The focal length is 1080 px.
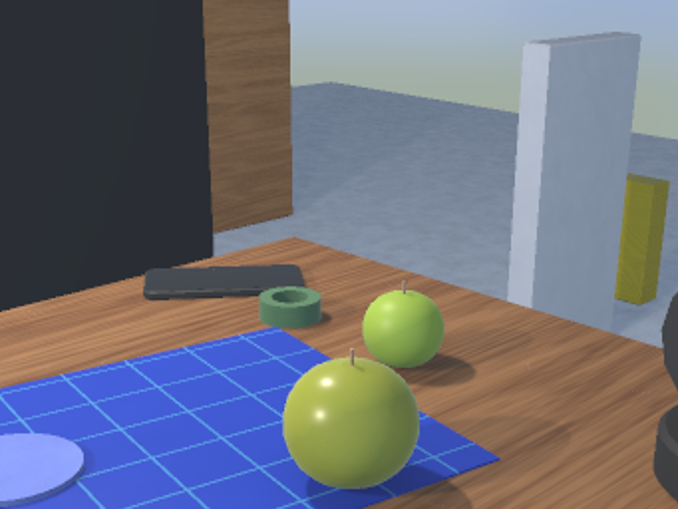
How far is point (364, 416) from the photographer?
0.606 meters

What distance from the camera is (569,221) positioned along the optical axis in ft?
8.079

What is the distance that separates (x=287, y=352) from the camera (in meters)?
0.850

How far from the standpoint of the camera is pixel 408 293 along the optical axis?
81.7 cm

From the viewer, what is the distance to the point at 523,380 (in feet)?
2.631

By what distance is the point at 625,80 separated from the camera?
249.6 centimetres

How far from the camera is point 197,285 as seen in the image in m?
0.986

